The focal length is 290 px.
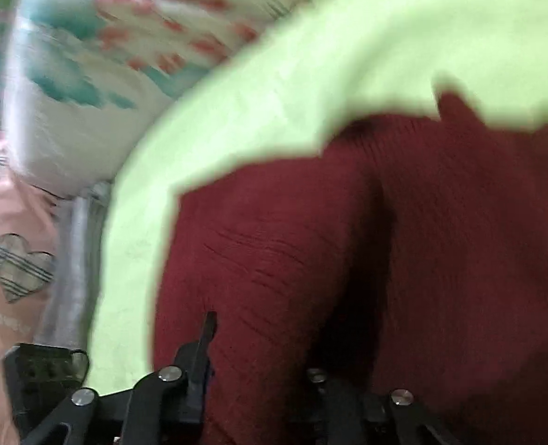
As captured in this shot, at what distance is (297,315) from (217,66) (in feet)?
1.269

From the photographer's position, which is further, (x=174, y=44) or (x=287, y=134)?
(x=174, y=44)

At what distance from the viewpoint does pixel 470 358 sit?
0.262 ft

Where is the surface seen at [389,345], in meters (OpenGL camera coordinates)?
(0.049, -0.048, -0.103)

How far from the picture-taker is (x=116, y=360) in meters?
0.357

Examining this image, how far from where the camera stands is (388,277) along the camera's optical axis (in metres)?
0.114

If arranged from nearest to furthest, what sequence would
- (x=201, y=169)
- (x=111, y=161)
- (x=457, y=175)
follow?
1. (x=457, y=175)
2. (x=201, y=169)
3. (x=111, y=161)

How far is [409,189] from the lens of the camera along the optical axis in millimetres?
123

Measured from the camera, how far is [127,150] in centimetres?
50.6

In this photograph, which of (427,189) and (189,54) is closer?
(427,189)

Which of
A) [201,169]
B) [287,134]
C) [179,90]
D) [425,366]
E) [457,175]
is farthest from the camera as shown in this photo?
[179,90]

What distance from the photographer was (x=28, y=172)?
539mm

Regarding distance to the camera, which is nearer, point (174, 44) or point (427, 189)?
point (427, 189)

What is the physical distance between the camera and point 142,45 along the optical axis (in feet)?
1.040

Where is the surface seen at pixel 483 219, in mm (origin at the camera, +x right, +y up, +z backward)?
(89, 4, -98)

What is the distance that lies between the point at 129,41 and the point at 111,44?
0.095ft

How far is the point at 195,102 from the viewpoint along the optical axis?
0.378 meters

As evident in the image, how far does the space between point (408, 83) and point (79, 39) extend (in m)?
0.422

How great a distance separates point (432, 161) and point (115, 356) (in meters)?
0.468

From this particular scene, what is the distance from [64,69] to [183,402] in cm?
49.7

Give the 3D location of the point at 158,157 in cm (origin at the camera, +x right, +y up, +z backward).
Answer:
(-17.8, 10.5, -42.1)

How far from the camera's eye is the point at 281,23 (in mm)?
297

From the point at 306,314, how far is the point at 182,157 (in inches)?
12.90
